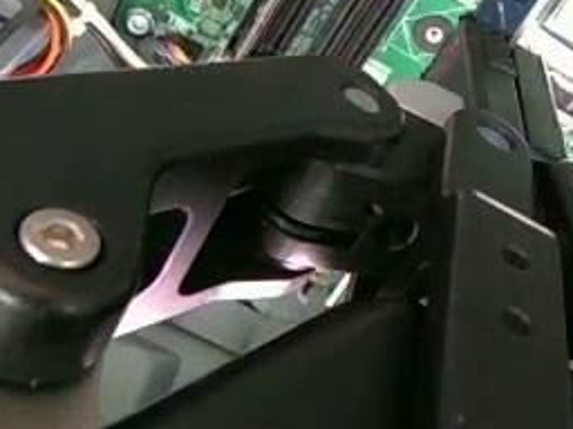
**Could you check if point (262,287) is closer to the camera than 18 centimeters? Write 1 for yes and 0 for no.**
1

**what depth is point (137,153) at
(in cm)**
8.9

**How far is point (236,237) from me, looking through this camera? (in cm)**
11.2

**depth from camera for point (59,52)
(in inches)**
9.8

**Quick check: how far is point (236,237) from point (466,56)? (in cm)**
5.8

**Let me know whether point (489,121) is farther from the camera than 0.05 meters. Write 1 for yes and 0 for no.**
1

